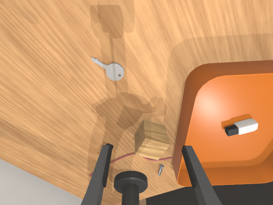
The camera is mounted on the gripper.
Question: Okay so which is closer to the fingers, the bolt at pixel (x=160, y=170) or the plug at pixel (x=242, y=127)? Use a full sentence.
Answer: Looking at the bolt at pixel (x=160, y=170) and the plug at pixel (x=242, y=127), the one closer to the robot's fingers is the plug.

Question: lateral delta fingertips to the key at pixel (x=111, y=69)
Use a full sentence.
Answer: The off-center distance of the key at pixel (x=111, y=69) from the gripper centerline is 1.8 inches to the left.

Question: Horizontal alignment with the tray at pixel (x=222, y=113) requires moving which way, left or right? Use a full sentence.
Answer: Measured against the claw, the tray at pixel (x=222, y=113) lies right.

